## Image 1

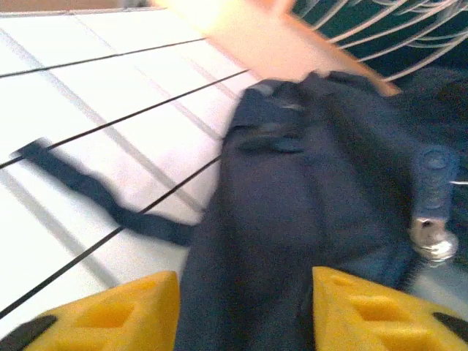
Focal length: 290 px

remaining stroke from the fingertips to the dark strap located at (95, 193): 0.14 m
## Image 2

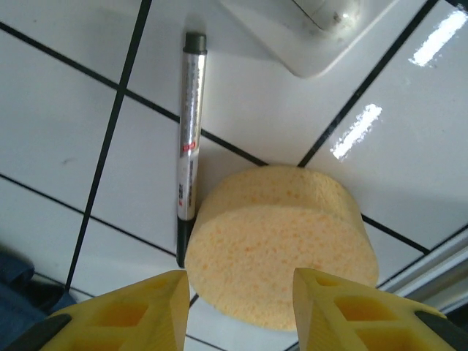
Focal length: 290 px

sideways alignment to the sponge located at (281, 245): Right by 0.02 m
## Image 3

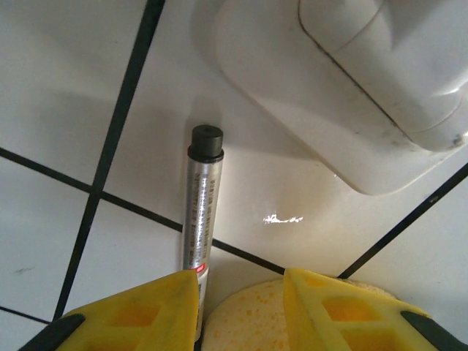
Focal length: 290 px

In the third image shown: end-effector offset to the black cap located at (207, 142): Left by 0.01 m, then up by 0.05 m, then forward by 0.01 m
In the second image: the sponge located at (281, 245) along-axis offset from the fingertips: 0.05 m
